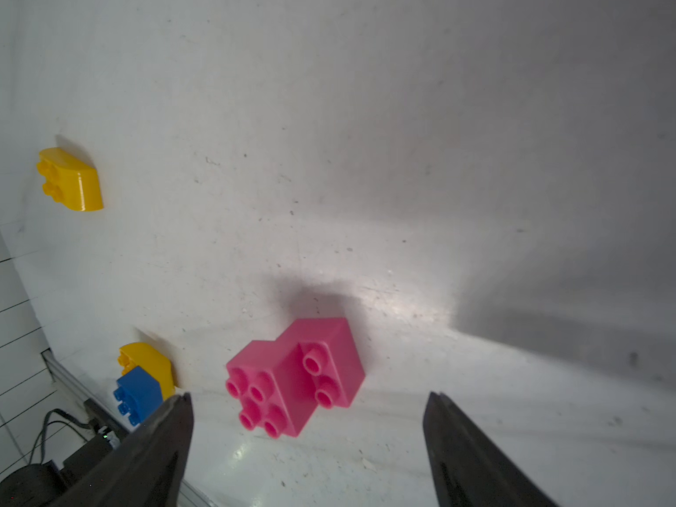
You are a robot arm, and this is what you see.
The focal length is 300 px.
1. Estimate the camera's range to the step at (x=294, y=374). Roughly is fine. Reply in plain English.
The step at (x=294, y=374) lies at roughly 5in from the camera.
